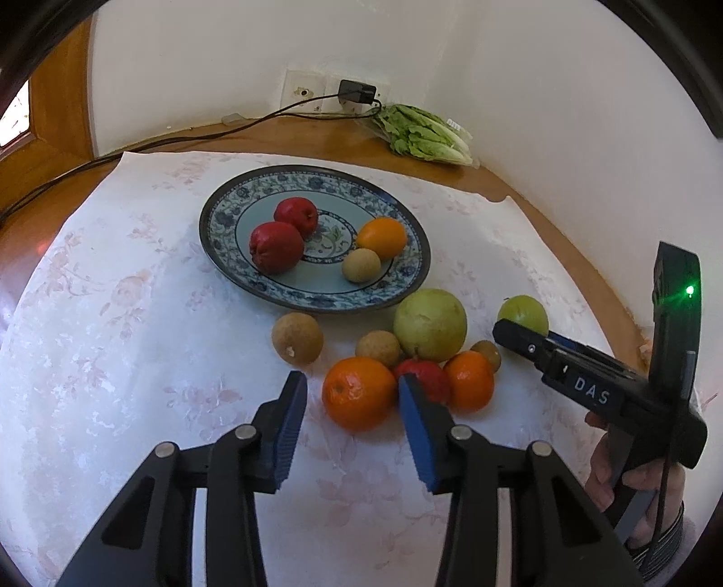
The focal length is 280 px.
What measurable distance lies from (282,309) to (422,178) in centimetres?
31.3

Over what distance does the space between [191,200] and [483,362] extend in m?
0.259

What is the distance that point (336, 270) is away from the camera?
189 mm

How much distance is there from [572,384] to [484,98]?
68.1 cm

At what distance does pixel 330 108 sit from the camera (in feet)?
1.468

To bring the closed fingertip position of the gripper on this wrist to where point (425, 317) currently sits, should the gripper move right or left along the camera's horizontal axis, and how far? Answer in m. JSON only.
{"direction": "right", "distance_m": 0.040}

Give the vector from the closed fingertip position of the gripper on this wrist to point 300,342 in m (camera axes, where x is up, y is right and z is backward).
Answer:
(0.019, -0.023, -0.002)

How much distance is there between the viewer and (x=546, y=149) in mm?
416

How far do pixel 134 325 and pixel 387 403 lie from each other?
0.485ft

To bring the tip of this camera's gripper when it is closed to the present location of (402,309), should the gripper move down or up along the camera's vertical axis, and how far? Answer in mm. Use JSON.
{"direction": "up", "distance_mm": 35}

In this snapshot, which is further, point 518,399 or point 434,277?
point 434,277

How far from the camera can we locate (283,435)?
82 millimetres

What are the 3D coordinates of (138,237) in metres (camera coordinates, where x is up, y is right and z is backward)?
(0.056, -0.163, -0.165)

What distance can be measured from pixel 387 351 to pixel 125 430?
143mm

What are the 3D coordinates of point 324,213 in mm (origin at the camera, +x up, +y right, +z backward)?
(82, -21, -226)

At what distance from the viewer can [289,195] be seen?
22.9 cm

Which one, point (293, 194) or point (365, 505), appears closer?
point (365, 505)

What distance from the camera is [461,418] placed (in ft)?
0.489

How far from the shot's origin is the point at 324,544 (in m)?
0.092

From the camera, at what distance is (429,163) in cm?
41.7

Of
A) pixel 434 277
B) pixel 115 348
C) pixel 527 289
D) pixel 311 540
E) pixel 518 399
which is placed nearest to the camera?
pixel 311 540

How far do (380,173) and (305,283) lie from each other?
0.765 feet

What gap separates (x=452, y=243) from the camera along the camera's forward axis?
0.262 m

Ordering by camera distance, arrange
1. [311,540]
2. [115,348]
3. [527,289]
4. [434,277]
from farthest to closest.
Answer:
[527,289] → [434,277] → [115,348] → [311,540]

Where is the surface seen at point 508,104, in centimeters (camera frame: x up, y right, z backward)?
(47.0, 36.4, -42.5)

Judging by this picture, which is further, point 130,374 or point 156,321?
point 156,321

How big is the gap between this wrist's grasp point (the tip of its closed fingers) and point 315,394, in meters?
0.021
